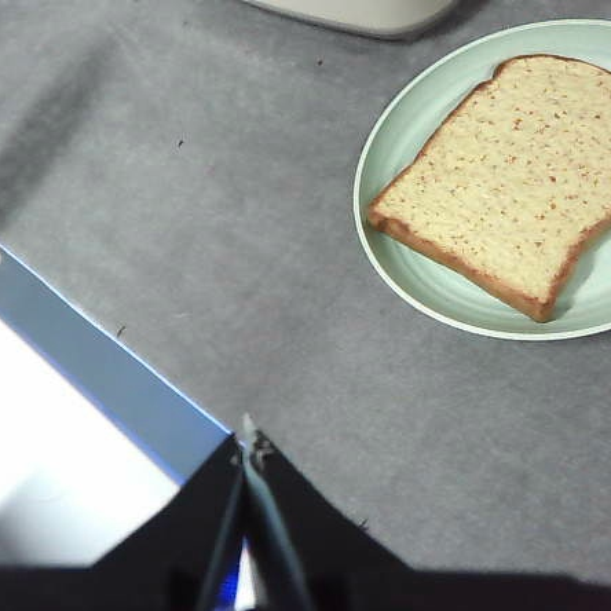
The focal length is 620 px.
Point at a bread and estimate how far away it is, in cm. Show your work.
Pixel: (541, 157)
Edge pixels: (455, 269), (593, 65)
Apparent size = sqrt((593 - 455)**2 + (269 - 65)**2) = 246 px
Physical size ~ 14.1 cm
Distance = focal length * physical size / apparent size = 620 * 14.1 / 246 = 35.5 cm
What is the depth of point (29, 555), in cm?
42.2
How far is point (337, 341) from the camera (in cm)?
37.9
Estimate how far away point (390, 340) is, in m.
0.367
